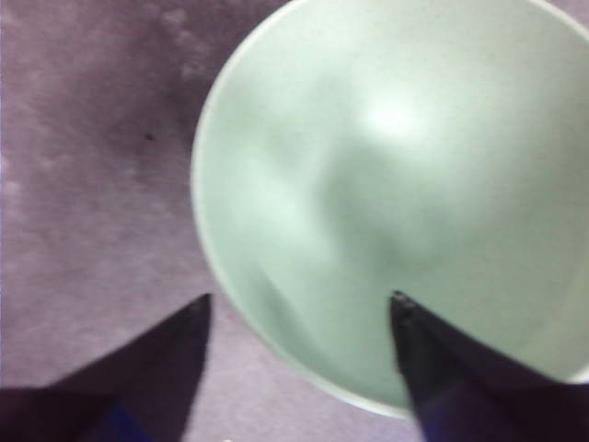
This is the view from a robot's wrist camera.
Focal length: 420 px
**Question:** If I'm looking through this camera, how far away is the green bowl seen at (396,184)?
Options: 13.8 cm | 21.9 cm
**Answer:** 21.9 cm

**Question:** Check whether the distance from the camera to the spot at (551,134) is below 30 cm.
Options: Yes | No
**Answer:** Yes

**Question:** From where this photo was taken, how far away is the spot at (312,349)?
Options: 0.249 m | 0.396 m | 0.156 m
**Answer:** 0.156 m

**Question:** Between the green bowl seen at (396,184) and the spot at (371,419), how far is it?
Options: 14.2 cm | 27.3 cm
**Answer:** 14.2 cm

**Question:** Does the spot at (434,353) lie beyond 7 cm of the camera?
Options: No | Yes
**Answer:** Yes

